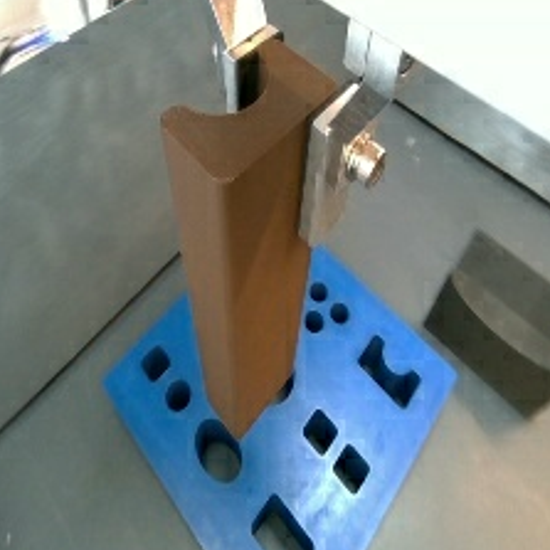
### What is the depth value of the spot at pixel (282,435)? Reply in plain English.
That's 326 mm.

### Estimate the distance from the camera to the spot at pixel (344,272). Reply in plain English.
Close to 401 mm.

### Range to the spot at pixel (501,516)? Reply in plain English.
Close to 352 mm.

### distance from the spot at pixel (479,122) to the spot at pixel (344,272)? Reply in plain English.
Estimated: 306 mm.

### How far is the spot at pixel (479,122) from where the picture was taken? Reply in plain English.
Approximately 547 mm.

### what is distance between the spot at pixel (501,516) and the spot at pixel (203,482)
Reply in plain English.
Straight line: 265 mm.

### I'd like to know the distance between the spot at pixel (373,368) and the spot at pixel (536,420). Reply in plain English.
My estimate is 164 mm.

